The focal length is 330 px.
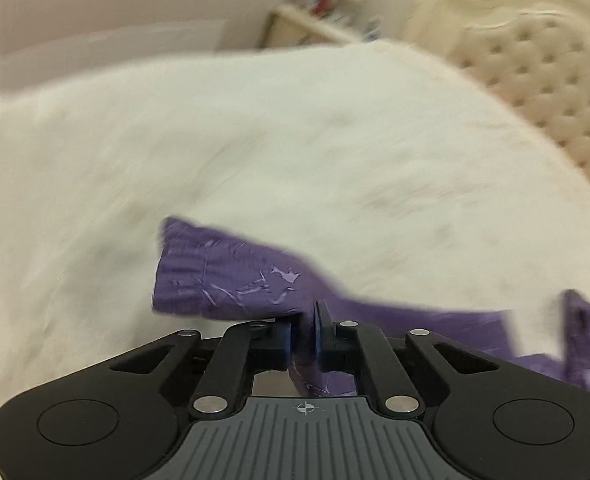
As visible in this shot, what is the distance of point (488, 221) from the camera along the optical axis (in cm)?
50.5

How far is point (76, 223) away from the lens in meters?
0.201

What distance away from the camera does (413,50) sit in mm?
1045

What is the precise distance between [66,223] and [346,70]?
2.121 ft

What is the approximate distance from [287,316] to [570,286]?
2.473 ft

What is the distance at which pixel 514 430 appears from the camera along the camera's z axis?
4.4 centimetres

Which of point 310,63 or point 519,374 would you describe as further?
point 310,63

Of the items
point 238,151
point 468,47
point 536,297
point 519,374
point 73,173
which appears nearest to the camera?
point 519,374

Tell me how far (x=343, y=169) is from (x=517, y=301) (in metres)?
0.334

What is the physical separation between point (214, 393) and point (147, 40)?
117.9 cm

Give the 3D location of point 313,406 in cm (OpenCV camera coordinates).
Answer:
(0.3, 3.5, 6.1)

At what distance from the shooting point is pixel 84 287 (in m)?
0.180

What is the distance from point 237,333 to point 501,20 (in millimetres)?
1532

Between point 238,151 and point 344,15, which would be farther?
point 344,15

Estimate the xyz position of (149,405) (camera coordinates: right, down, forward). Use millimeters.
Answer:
(-32, 36, 57)

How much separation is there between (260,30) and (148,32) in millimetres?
573

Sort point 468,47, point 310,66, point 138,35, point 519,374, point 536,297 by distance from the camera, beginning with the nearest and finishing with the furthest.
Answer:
point 519,374, point 536,297, point 310,66, point 138,35, point 468,47

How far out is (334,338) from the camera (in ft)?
0.325

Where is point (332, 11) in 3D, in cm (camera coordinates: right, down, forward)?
(15.4, -101.5, 115.6)

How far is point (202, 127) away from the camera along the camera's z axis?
325 mm

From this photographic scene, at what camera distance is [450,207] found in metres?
0.469

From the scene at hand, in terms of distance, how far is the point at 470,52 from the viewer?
1.058 m

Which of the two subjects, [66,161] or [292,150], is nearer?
[66,161]
